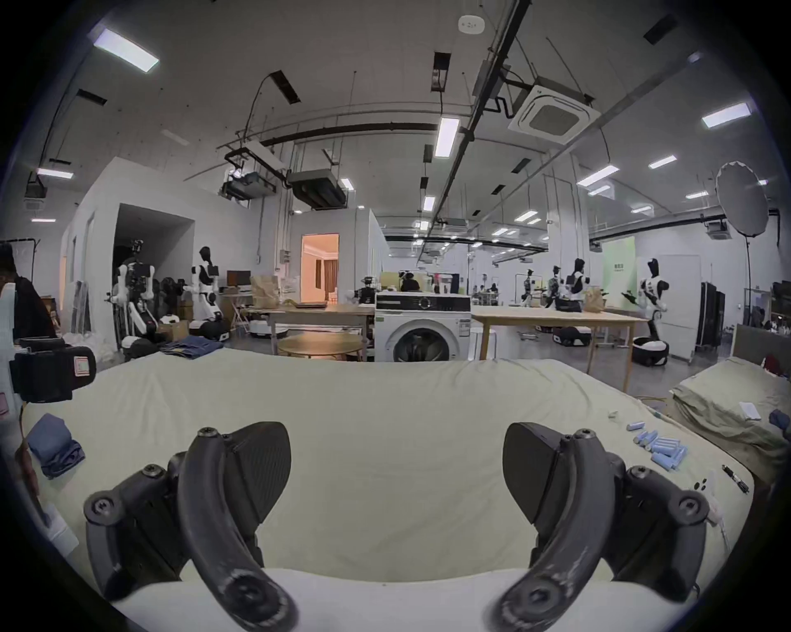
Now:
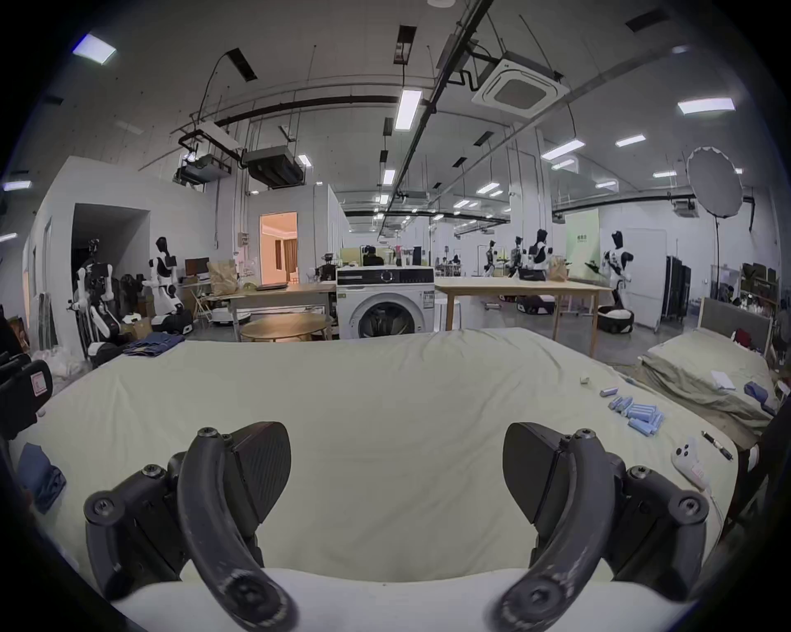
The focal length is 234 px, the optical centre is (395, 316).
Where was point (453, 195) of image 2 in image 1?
[492, 222]
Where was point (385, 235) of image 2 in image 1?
[424, 261]
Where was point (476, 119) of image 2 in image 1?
[513, 146]
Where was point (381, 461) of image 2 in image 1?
[404, 478]
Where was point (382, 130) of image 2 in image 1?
[422, 157]
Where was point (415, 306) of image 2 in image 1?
[450, 334]
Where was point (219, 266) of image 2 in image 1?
[262, 281]
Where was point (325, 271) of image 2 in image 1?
[364, 294]
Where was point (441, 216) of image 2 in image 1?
[480, 244]
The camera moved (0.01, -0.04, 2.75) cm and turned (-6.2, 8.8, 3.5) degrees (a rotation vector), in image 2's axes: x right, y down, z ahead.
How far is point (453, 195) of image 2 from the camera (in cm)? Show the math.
Same point in image 1: (492, 222)
Lens distortion: too large to triangulate
Depth by eye ≈ 791.4 cm
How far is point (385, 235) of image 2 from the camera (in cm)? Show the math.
Same point in image 1: (424, 261)
Lens distortion: small
Corrected for the turn = (424, 261) rotated by (6.2, -8.8, -3.5) degrees = (384, 233)
Disparity in y = 233 − 235 = -2 px, too small to triangulate
Depth by eye ≈ 783.9 cm
